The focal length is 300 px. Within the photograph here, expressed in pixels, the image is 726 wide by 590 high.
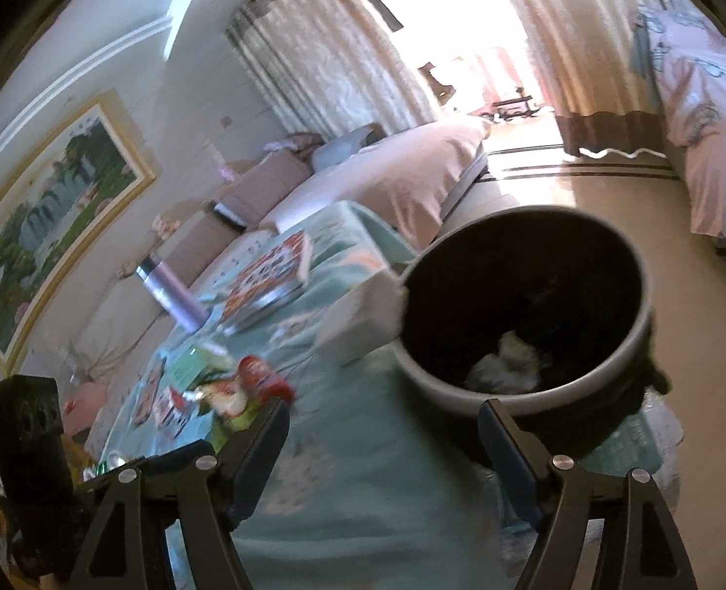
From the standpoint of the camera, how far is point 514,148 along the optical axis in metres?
1.541

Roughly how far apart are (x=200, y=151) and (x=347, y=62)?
4.091ft

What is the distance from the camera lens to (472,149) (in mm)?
1244

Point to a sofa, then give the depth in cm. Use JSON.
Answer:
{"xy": [384, 180], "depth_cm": 103.6}

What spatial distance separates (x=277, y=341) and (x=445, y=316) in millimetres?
180

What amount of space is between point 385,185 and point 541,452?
3.423 ft

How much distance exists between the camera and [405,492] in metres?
0.135

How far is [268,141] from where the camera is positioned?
2.249m

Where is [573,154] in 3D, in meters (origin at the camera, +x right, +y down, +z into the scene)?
(1.061, -0.756, 1.156)

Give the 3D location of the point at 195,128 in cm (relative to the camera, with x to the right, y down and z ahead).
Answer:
(-132.2, -132.9, 184.7)

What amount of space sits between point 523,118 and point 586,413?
9.045ft

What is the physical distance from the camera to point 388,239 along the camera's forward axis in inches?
27.64

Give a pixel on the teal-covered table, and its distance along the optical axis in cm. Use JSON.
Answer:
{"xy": [375, 499], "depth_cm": 13.8}

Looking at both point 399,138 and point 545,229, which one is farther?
point 399,138

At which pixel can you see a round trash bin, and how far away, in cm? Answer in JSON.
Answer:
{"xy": [595, 371], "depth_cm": 10.2}

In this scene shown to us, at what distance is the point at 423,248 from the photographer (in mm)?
1037

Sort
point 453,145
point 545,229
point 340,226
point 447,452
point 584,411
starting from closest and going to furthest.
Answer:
1. point 584,411
2. point 447,452
3. point 545,229
4. point 340,226
5. point 453,145

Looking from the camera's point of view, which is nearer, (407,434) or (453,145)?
(407,434)

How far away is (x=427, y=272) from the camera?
24.6cm

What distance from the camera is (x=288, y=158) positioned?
79.17 inches
